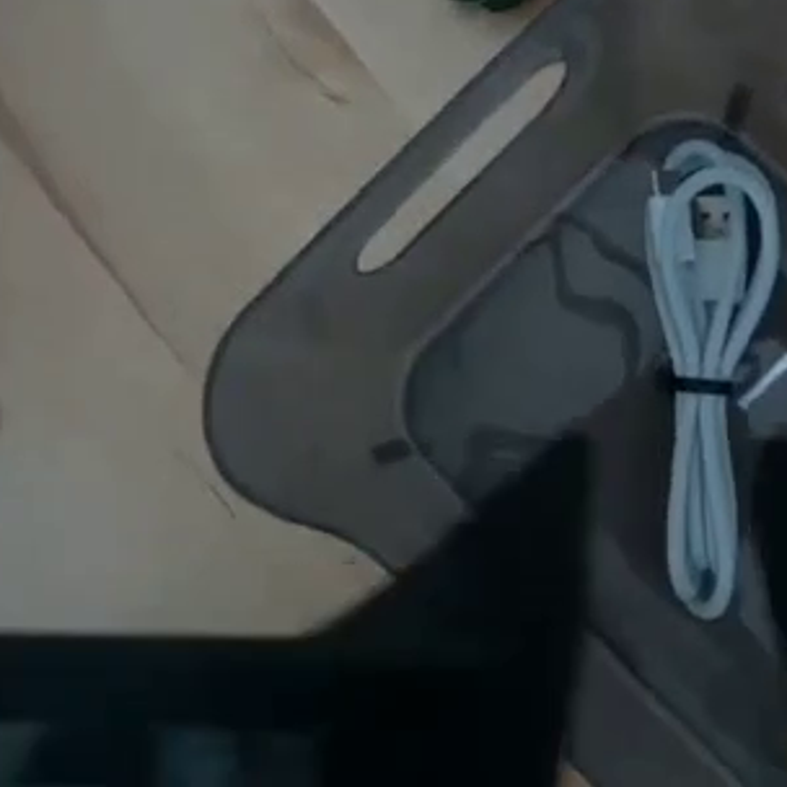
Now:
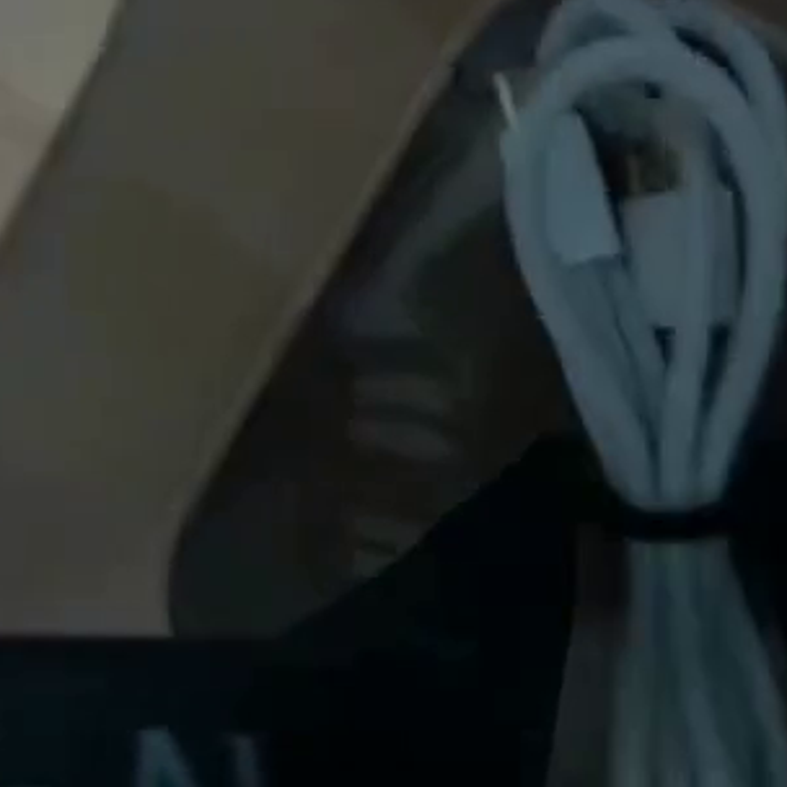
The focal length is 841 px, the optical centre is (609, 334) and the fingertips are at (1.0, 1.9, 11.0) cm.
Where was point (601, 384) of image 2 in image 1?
[685, 317]
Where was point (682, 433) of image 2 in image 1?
[715, 347]
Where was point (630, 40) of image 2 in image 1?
[714, 169]
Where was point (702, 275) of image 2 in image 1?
[733, 280]
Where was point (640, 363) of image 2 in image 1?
[698, 315]
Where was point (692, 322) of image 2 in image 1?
[725, 299]
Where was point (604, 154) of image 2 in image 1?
[694, 217]
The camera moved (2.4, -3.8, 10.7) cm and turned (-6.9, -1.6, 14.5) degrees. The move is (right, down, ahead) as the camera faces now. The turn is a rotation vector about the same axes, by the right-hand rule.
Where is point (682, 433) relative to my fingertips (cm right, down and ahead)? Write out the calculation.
Match in image 1: (715, 347)
Lens distortion: small
With the camera's turn undone = (715, 347) rotated by (6.9, 1.6, -14.5) degrees = (727, 216)
Shift in y = 216 − 433 = -217 px
Pixels from centre = 216 − 334 = -118 px
Depth = (focal length × move down − pixels from centre × move ahead) ÷ shift = (841 × (-3.8) − (-118) × 10.7) ÷ (-217) = (-3195.8 − (-1262.6)) ÷ (-217) = -1933.2 ÷ (-217) = 8.9 cm
Right of the camera = (x − centre x) × depth ÷ focal length = (682 − 609) × 8.9 ÷ 841 = 0.8 cm
Down from the camera = (y − centre y) × depth ÷ focal length = (433 − 334) × 8.9 ÷ 841 = 1.0 cm
From the fingertips = (right, down, depth) − fingertips = (0.8, 1.0, 8.9) − (1.0, 1.9, 11.0) = (-0.2, -0.9, -2.1) cm
Between the fingers? maybe
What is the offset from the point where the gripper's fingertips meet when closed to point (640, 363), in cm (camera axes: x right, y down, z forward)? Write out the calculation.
Match in image 1: (698, 315)
Lens distortion: small
With the camera's turn undone = (698, 315) rotated by (6.9, 1.6, -14.5) degrees = (702, 189)
Shift in y = 189 − 363 = -174 px
Pixels from centre = 189 − 334 = -145 px
Depth = (focal length × move down − pixels from centre × move ahead) ÷ shift = (841 × (-3.8) − (-145) × 10.7) ÷ (-174) = (-3195.8 − (-1551.5)) ÷ (-174) = -1644.3 ÷ (-174) = 9.4 cm
Right of the camera = (x − centre x) × depth ÷ focal length = (640 − 609) × 9.4 ÷ 841 = 0.3 cm
Down from the camera = (y − centre y) × depth ÷ focal length = (363 − 334) × 9.4 ÷ 841 = 0.3 cm
From the fingertips = (right, down, depth) − fingertips = (0.3, 0.3, 9.4) − (1.0, 1.9, 11.0) = (-0.7, -1.6, -1.6) cm
Between the fingers? no
